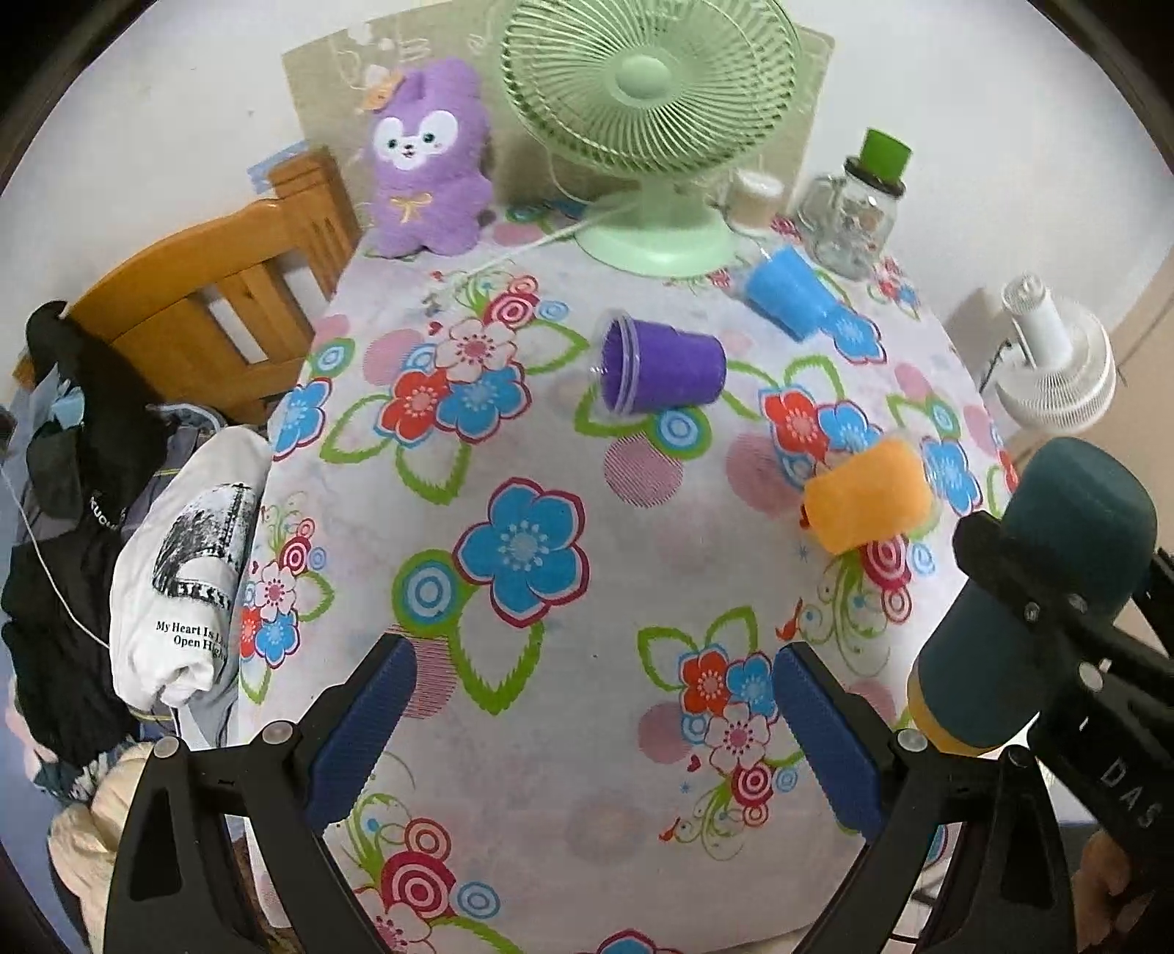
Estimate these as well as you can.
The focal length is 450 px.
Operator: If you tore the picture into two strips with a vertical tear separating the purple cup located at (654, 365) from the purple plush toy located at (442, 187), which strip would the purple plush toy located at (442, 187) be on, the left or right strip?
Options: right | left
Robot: left
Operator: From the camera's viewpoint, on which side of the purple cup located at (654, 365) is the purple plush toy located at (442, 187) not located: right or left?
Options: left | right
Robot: right
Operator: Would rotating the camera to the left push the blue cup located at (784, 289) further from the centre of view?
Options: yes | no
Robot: yes
